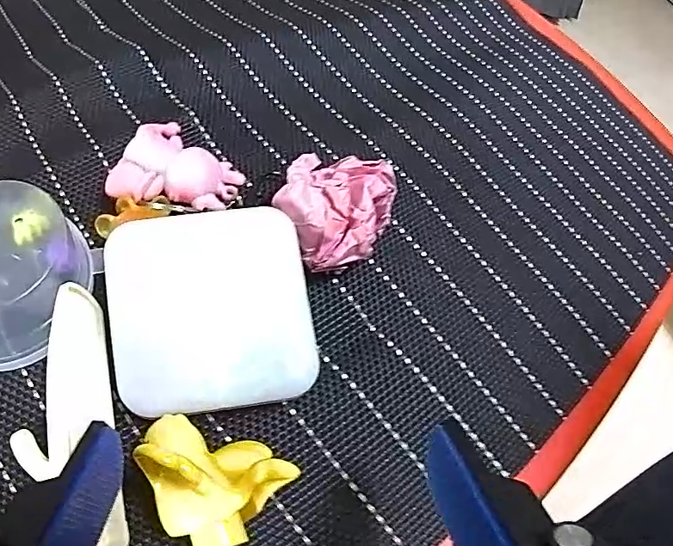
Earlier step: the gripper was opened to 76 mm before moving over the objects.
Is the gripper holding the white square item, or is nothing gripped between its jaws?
Nothing is gripped
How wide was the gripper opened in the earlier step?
76 mm
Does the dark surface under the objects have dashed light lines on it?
Yes, it does
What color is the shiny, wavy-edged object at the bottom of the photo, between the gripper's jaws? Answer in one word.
Yellow
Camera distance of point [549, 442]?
16.5 cm
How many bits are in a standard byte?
Eight bits
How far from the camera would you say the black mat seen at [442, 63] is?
27.7 cm
